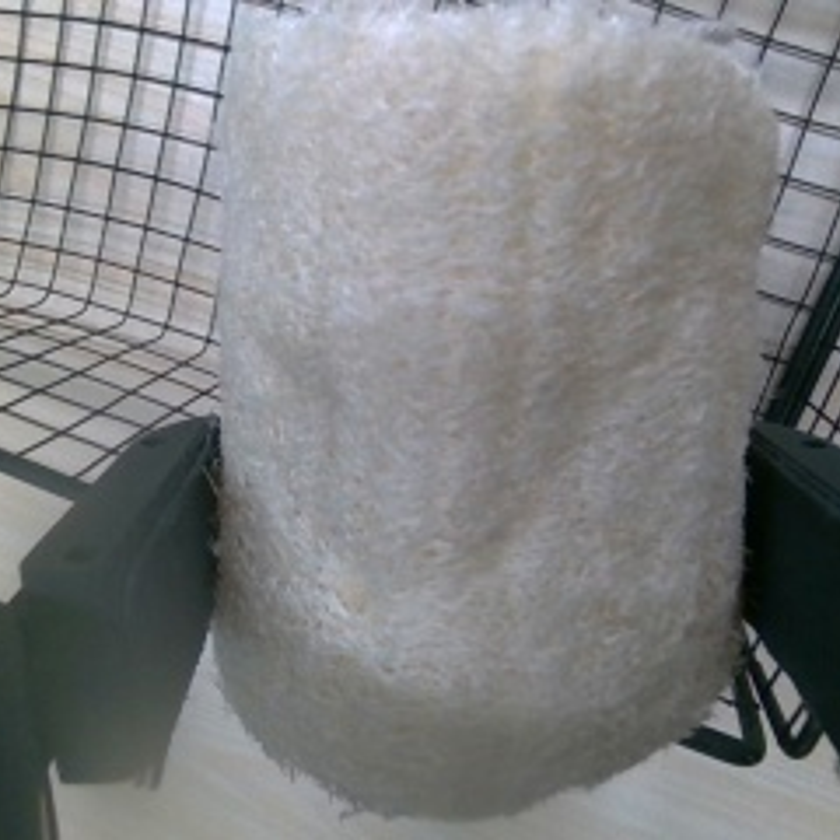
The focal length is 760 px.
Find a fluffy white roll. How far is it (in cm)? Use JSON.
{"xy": [488, 400], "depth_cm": 6.8}
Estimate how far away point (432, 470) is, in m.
0.07
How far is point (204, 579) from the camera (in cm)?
8.7
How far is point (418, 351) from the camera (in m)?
0.07
